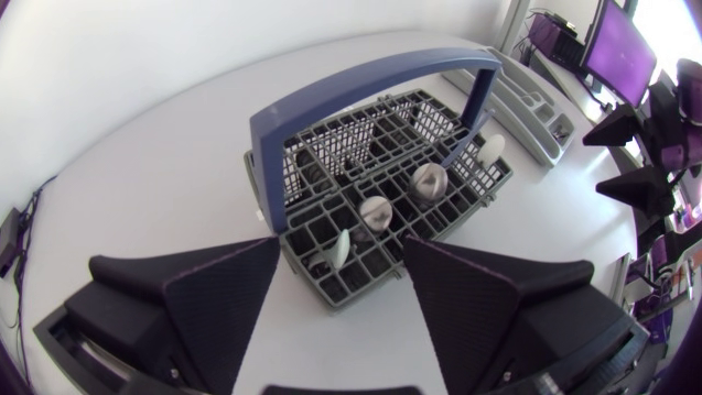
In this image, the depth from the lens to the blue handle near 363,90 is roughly 10.8 cm.
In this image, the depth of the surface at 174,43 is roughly 33.6 cm.
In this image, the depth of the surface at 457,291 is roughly 6.7 cm.
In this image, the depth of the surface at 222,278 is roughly 6.1 cm.
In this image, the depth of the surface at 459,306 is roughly 6.6 cm.
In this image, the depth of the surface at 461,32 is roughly 85.2 cm.
